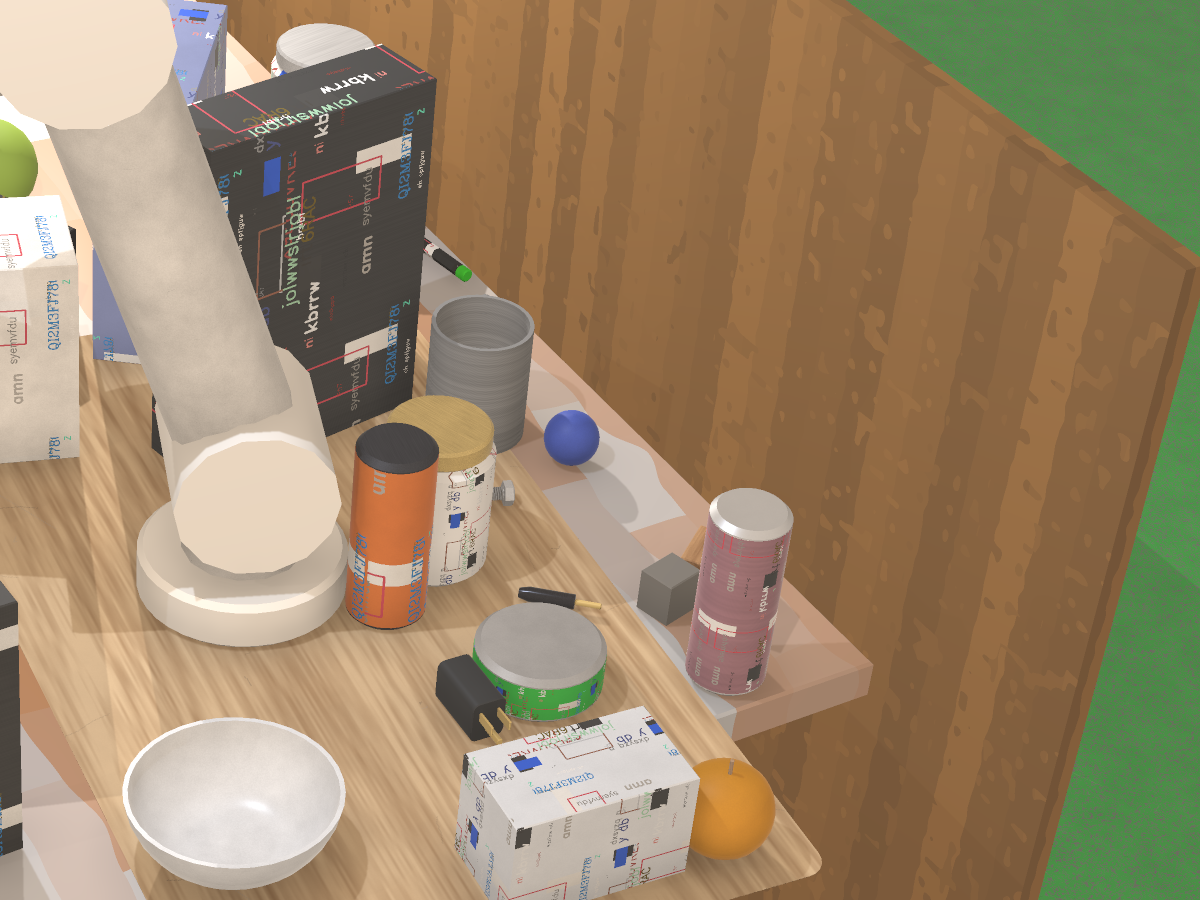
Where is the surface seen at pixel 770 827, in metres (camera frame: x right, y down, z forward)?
(0.102, 0.225, 1.665)

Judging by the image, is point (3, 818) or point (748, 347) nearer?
point (3, 818)

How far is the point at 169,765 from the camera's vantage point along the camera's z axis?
1656mm

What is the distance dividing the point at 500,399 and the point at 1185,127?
2.824m

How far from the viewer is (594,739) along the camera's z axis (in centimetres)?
164.2

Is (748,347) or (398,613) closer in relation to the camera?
(398,613)

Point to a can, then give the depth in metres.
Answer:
[738,591], 1.752 metres

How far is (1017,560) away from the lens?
6.579 feet

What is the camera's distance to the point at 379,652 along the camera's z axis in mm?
1805

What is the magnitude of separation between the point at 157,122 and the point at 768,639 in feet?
1.680

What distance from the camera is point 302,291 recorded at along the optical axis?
6.226 feet

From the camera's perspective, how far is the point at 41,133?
230.0 centimetres

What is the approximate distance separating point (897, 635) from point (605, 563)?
0.344 metres

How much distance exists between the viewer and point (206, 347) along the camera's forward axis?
1684mm

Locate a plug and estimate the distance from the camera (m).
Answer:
[554, 598], 1.856 m

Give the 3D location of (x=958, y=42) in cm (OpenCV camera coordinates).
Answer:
(60.5, -68.8, 472.2)

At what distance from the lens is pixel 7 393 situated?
6.216 ft

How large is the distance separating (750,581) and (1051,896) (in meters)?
1.416

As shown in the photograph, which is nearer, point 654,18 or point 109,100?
point 109,100
